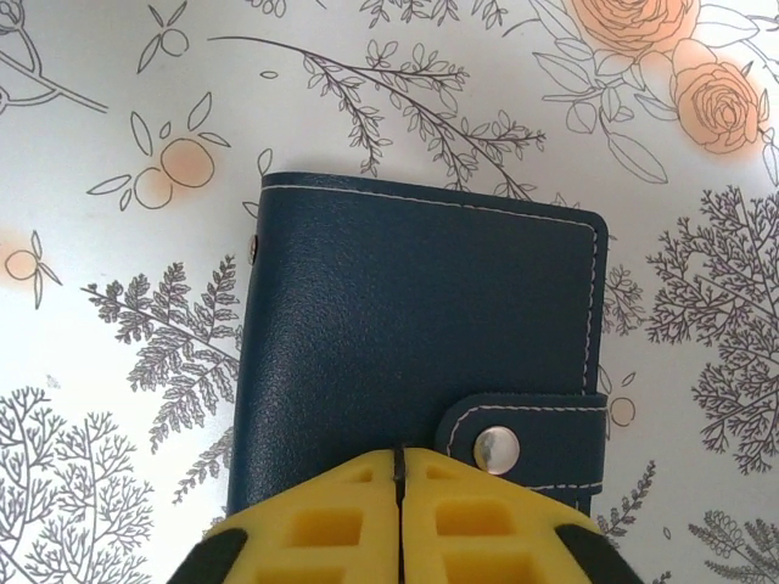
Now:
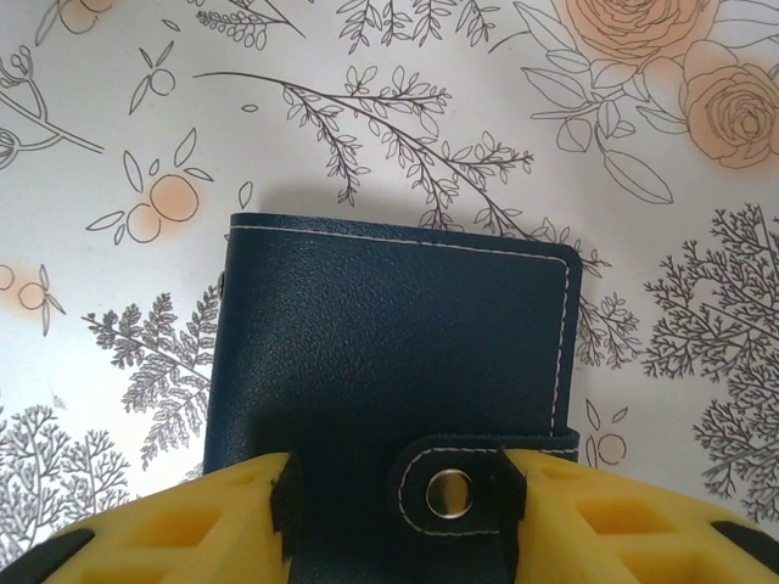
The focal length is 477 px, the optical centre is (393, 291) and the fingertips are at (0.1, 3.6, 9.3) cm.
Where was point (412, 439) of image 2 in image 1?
[458, 398]
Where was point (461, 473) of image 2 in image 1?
[507, 431]
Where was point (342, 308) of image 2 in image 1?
[387, 267]
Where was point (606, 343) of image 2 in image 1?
[615, 312]
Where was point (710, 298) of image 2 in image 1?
[701, 270]
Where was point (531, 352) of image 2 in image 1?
[563, 312]
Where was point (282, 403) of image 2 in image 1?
[324, 367]
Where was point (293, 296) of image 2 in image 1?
[333, 256]
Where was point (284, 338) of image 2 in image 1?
[326, 300]
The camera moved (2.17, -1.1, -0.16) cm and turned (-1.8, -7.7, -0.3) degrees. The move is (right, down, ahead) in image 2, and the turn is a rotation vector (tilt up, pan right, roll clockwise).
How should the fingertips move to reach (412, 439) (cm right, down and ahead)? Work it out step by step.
In image 1: (458, 398)
Lens distortion: small
Without the rotation = (458, 398) rotated by (1.8, 7.7, 0.3) degrees = (524, 386)
Parallax in x = 524 - 412 = 112 px
Pixels from centre = 524 - 393 = 131 px
Depth = (focal length * move right - pixels from centre * move ahead) / parallax = (477 * 2.17 - 131 * (-0.16)) / 112 = (1035.09 - (-20.96)) / 112 = 1056.05 / 112 = 9.4 cm
Right of the camera = (x - centre x) * depth / focal length = (412 - 393) * 9.4 / 477 = 0.4 cm
Down from the camera = (y - centre y) * depth / focal length = (439 - 291) * 9.4 / 477 = 2.9 cm
Offset = (right, down, depth) - fingertips = (0.4, 2.9, 9.4) - (0.1, 3.6, 9.3) = (0.3, -0.7, 0.1) cm
Would closing now pinch that exact spot? yes
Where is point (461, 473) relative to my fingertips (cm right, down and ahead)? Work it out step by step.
In image 1: (507, 431)
Lens distortion: small
Without the rotation = (507, 431) rotated by (1.8, 7.7, 0.3) degrees = (575, 421)
Parallax in x = 575 - 461 = 114 px
Pixels from centre = 575 - 393 = 182 px
Depth = (focal length * move right - pixels from centre * move ahead) / parallax = (477 * 2.17 - 182 * (-0.16)) / 114 = (1035.09 - (-29.12)) / 114 = 1064.21 / 114 = 9.3 cm
Right of the camera = (x - centre x) * depth / focal length = (461 - 393) * 9.3 / 477 = 1.3 cm
Down from the camera = (y - centre y) * depth / focal length = (473 - 291) * 9.3 / 477 = 3.5 cm
Offset = (right, down, depth) - fingertips = (1.3, 3.5, 9.3) - (0.1, 3.6, 9.3) = (1.2, -0.1, 0.0) cm
Would closing now pinch that exact spot? yes
